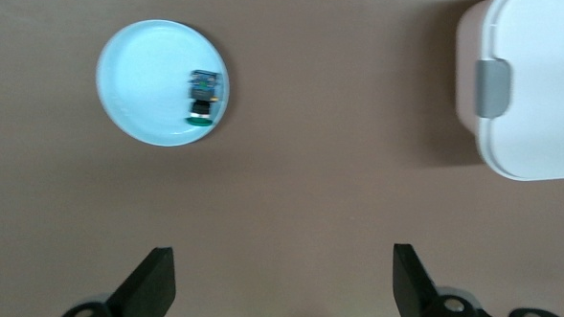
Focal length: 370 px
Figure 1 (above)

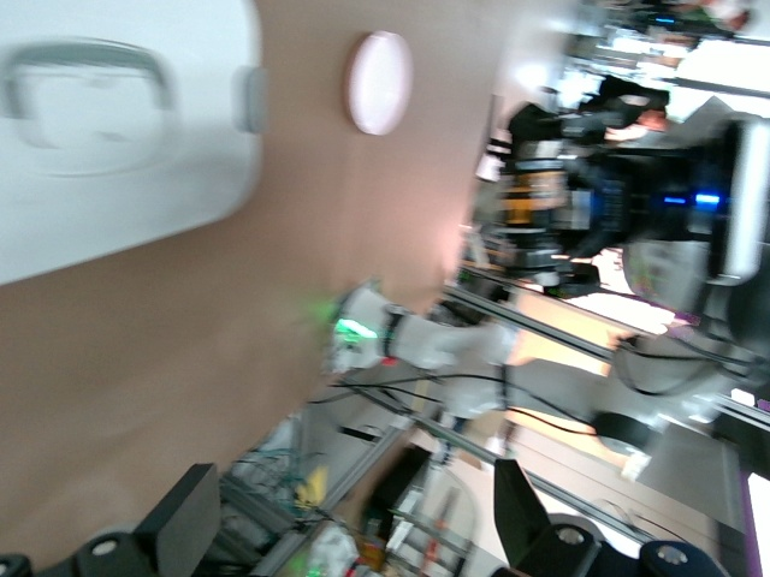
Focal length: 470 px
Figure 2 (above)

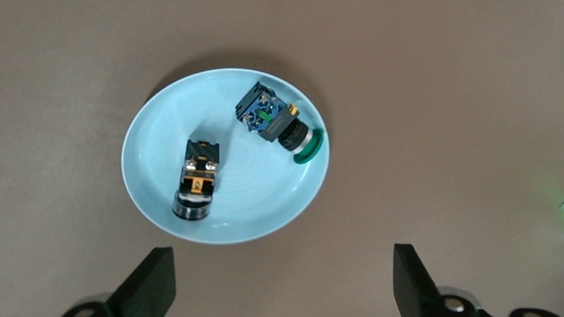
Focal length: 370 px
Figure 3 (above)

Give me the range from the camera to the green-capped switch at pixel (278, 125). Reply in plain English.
12.5 inches or so.
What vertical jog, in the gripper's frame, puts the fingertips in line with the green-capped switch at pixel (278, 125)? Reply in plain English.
A correction of 1.5 inches up.
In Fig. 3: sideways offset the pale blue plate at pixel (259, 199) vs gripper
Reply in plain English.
Roughly 1.7 inches to the left for the pale blue plate at pixel (259, 199).
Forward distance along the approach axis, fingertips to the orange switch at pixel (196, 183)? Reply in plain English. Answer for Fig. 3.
Around 6.2 inches to go.
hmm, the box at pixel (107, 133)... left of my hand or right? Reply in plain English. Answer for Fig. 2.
Going by the photo, left.
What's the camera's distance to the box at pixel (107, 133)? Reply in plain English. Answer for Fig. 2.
The box at pixel (107, 133) sits about 14.5 inches away.
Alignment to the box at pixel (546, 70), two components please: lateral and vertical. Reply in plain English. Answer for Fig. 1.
Needs 10.6 inches to the right and 3.4 inches up to point at the box at pixel (546, 70).
